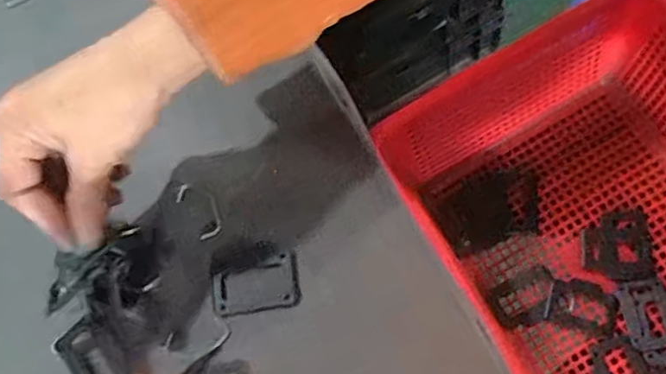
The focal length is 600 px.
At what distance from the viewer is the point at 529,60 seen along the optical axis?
43.7 centimetres

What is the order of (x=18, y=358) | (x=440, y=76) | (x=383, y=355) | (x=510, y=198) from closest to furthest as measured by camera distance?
1. (x=383, y=355)
2. (x=18, y=358)
3. (x=510, y=198)
4. (x=440, y=76)

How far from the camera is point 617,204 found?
18.48 inches

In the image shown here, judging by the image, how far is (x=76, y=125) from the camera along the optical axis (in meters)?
0.301

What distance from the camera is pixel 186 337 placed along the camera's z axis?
363mm

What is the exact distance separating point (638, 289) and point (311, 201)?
0.265 meters

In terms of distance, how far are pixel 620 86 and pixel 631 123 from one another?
32 millimetres

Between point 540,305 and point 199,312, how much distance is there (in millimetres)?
255

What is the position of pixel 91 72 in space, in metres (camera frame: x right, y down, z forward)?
(-0.117, -0.056, 0.301)

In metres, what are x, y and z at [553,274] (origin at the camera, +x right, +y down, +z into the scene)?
(0.172, 0.068, 0.461)

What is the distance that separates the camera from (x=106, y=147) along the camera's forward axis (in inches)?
12.02

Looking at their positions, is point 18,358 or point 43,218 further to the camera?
point 18,358

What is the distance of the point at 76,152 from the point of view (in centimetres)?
30.6

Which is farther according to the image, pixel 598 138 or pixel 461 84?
pixel 598 138

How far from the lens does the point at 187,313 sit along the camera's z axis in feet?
1.206

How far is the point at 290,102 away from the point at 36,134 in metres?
0.157

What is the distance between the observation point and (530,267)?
1.530 feet

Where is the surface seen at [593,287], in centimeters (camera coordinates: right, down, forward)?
(20.0, 7.7, 45.2)

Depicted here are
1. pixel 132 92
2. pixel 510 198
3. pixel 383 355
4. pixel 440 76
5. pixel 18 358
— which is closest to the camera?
pixel 132 92

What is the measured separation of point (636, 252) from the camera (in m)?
0.457

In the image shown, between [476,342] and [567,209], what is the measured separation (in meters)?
0.183

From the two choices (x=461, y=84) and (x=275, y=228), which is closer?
(x=275, y=228)

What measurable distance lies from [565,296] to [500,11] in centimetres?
54.0
